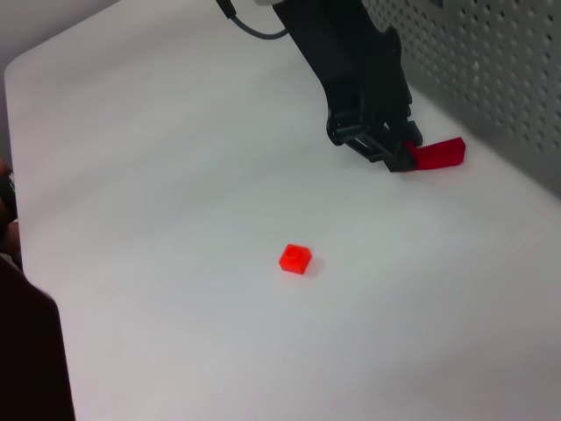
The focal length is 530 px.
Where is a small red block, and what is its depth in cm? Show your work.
Pixel: (296, 256)
Edges: (289, 271), (301, 246)
Apparent span = sqrt((301 - 289)^2 + (271 - 246)^2) = 28 px
Actual span: about 1.8 cm
Distance from the camera = focal length * actual span / apparent span = 530 * 1.8 / 28 = 34.1 cm
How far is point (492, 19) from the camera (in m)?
0.277
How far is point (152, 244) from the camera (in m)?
0.408
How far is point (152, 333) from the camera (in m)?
0.357
